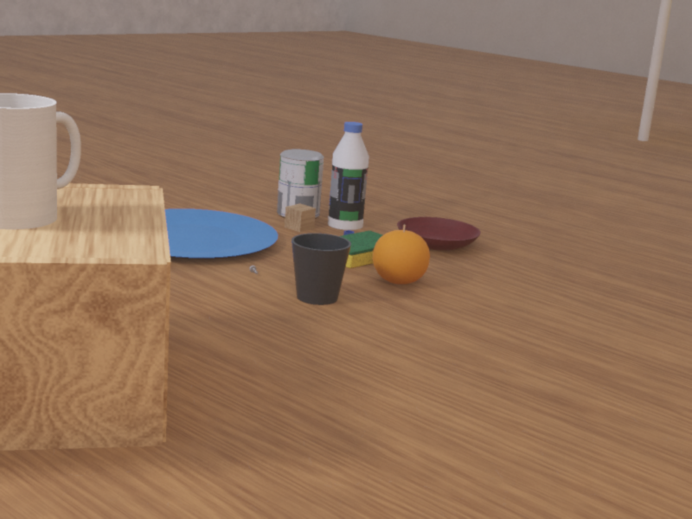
How far away from the viewer does pixel 4,200 sit?
A: 0.54m
B: 0.92m
Answer: B
Which lies at the greater depth: the bowl @ 441,232 or the mug @ 32,160?
A: the mug
B: the bowl
Answer: B
Give the depth of the block @ 299,217 relative to the camera.
A: 0.38m
B: 0.78m
C: 3.37m
D: 1.63m
Answer: D
Estimate the distance from the camera to the can @ 300,180.
A: 5.50m
B: 0.92m
C: 3.03m
D: 1.67m
Answer: D
quick check: pixel 416,260 or pixel 214,185 closer to cam?
A: pixel 214,185
B: pixel 416,260
Answer: B
quick q: pixel 557,283 under 0.77m from the cam?
A: Yes
B: No
Answer: B
What's the camera's distance to pixel 350,259?
A: 0.55m
B: 1.46m
C: 2.38m
D: 0.90m
Answer: B
Estimate the camera's range to pixel 121,143.
A: 9.60m
B: 5.86m
C: 3.58m
D: 2.19m
Answer: D
